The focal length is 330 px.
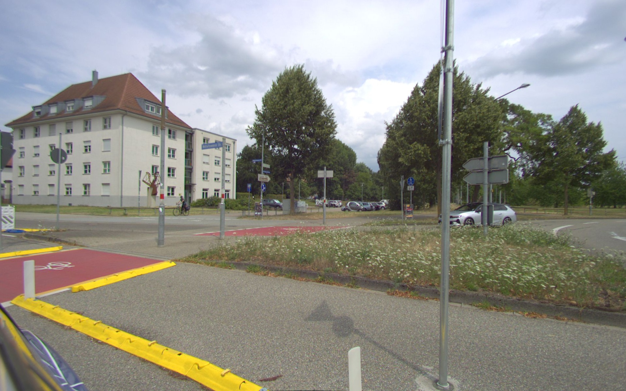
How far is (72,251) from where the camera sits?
27.7ft

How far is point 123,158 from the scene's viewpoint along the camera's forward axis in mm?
40112

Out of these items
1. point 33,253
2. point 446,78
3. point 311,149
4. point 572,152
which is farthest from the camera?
point 572,152

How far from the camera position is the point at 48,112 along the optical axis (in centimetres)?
4701

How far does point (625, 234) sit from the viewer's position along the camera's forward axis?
43.1 ft

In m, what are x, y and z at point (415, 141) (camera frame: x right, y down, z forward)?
(8.25, -3.95, 25.02)

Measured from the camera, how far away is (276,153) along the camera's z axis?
86.3 feet

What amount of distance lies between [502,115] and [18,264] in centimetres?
2601

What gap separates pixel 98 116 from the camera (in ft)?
135

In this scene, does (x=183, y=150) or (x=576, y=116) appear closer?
(x=576, y=116)

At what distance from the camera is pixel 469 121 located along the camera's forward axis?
2078 cm

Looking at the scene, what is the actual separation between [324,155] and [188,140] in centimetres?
3249

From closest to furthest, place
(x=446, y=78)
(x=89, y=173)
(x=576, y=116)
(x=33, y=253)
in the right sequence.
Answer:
1. (x=446, y=78)
2. (x=33, y=253)
3. (x=576, y=116)
4. (x=89, y=173)

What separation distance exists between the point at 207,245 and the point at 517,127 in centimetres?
3812

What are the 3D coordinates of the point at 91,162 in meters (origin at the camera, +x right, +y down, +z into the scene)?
(-27.78, -3.95, 41.64)

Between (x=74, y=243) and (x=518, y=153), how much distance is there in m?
46.7

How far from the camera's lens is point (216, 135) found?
5604cm

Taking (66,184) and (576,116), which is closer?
(576,116)

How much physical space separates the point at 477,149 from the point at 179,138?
40103 mm

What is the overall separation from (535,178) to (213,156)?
45.6 m

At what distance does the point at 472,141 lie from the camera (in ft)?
70.7

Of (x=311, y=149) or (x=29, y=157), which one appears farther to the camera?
(x=29, y=157)

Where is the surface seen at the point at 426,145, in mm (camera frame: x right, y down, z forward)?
(8012, -3197, 21978)
